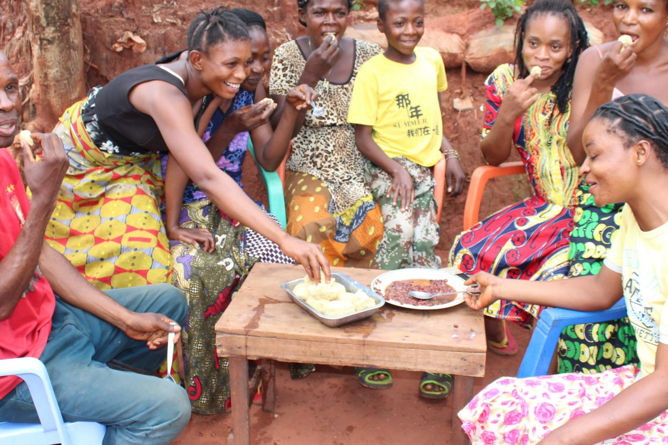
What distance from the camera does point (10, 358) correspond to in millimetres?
2030

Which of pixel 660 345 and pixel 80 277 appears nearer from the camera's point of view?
pixel 660 345

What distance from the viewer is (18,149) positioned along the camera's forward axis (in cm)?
443

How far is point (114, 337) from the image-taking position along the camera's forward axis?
250 cm

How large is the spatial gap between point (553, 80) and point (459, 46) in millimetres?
1684

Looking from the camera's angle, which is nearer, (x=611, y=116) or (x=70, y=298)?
(x=611, y=116)

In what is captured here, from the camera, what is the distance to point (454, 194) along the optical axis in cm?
377

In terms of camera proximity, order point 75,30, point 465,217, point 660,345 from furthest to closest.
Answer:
1. point 75,30
2. point 465,217
3. point 660,345

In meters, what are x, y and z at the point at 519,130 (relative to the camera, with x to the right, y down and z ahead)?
(0.95, -0.48, 3.31)

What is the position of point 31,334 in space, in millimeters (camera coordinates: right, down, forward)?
(-1013, 374, 2129)

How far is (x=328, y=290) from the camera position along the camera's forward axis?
237 centimetres

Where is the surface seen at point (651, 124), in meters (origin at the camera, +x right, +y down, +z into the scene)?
(0.91, -0.28, 1.87)

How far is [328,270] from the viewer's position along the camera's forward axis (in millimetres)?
2446

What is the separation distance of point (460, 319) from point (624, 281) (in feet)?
1.89

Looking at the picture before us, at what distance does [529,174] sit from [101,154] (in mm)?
2136

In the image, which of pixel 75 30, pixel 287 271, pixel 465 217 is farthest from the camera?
pixel 75 30

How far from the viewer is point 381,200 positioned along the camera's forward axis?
11.6ft

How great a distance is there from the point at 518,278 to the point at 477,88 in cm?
224

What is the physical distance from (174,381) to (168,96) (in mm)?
1195

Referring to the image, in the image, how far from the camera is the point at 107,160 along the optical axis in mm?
3040

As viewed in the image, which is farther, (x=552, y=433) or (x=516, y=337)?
(x=516, y=337)

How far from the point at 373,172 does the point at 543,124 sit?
96 centimetres

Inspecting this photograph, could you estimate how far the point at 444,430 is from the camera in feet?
9.91
